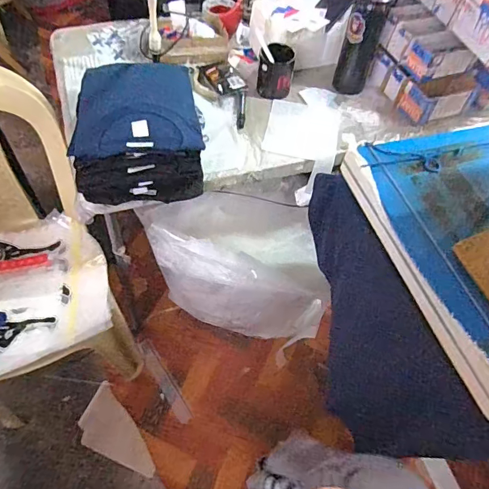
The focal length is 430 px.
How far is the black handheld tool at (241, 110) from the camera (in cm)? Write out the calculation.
Edge pixels: (241, 90), (241, 129)
Real size parallel to the image plane ≈ 9.0 cm
Apparent size = 129 − 90 = 39 px
Distance from the camera = focal length × real size / apparent size = 430 × 9.0 / 39 = 99.2 cm
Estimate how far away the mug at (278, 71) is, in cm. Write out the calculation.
Edge pixels: (278, 43), (273, 99)
Real size parallel to the image plane ≈ 13.7 cm
Apparent size = √((278 − 273)² + (99 − 43)²) = 56 px
Distance from the camera = focal length × real size / apparent size = 430 × 13.7 / 56 = 105.2 cm
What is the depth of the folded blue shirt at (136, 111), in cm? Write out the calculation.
Edge pixels: (68, 145), (205, 146)
Real size parallel to the image plane ≈ 26.1 cm
Apparent size = √((205 − 68)² + (146 − 145)²) = 137 px
Distance from the camera = focal length × real size / apparent size = 430 × 26.1 / 137 = 81.9 cm
